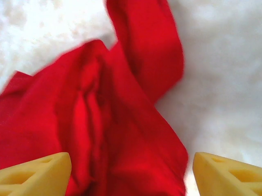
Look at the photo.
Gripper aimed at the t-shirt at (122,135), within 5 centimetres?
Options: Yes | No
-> Yes
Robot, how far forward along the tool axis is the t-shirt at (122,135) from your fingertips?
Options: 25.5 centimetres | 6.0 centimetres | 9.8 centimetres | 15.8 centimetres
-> 6.0 centimetres
